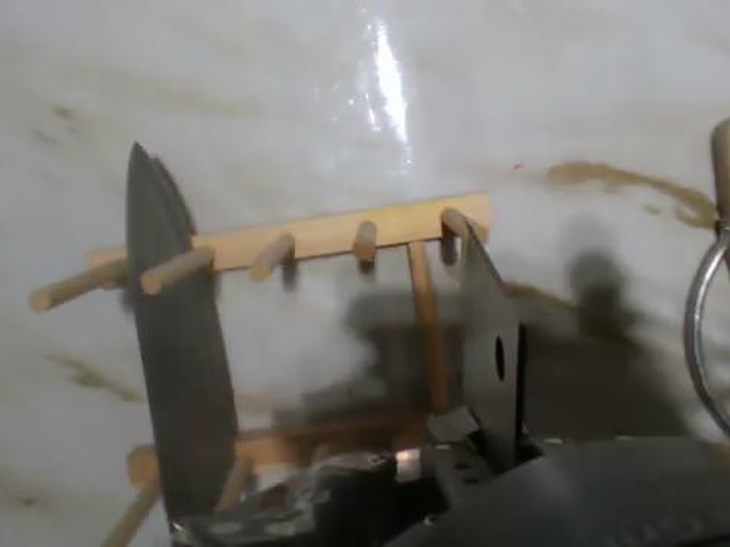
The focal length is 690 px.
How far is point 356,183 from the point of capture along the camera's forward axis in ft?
1.118

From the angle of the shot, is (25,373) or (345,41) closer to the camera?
(345,41)

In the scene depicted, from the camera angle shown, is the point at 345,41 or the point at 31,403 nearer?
the point at 345,41

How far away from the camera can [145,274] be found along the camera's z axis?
11.86 inches

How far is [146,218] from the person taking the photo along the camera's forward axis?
0.307 m

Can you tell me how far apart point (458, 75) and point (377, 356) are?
0.145 metres

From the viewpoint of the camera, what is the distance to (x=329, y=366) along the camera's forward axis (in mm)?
353

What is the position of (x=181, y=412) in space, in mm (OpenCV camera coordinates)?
(-86, 65, 320)

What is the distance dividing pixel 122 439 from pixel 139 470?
0.018m

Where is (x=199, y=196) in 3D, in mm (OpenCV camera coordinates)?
(-82, -38, 342)

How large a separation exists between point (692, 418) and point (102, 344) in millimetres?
304

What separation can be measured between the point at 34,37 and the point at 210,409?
199 millimetres

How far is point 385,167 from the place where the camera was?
340mm

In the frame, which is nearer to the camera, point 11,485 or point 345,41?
point 345,41

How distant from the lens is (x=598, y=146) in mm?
338

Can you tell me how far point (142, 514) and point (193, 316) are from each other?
108mm

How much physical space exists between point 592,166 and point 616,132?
1.9 centimetres

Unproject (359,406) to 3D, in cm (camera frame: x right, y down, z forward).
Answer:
(-0.3, 6.9, 35.6)

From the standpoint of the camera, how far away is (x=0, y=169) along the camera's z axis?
13.38 inches

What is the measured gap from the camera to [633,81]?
0.334 metres

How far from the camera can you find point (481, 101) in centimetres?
33.6
